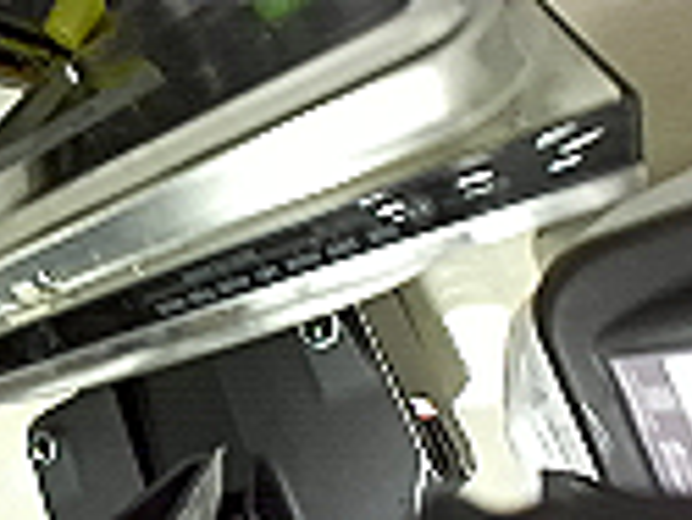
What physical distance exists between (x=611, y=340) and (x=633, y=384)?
20mm

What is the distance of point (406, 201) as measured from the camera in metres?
0.222

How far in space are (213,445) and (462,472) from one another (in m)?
0.343

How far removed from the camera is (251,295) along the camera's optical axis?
0.265 metres

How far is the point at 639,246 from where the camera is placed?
0.747ft

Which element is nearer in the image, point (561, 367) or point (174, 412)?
point (561, 367)

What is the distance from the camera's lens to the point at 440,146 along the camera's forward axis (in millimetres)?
211

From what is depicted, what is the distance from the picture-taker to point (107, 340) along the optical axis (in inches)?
12.01

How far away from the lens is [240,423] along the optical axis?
2.152ft

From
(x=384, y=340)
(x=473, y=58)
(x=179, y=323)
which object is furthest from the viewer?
(x=384, y=340)

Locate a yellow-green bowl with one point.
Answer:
(74, 19)

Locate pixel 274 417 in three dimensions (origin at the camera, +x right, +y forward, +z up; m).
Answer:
(-0.093, 0.639, -0.204)

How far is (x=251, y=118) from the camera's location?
218 millimetres

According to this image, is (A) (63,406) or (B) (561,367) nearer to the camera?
(B) (561,367)

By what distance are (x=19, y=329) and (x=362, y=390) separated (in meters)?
0.393

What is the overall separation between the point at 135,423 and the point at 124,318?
1.769ft

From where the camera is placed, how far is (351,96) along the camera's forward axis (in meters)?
0.204

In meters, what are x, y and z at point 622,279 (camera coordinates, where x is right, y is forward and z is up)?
(0.121, 0.232, -0.009)
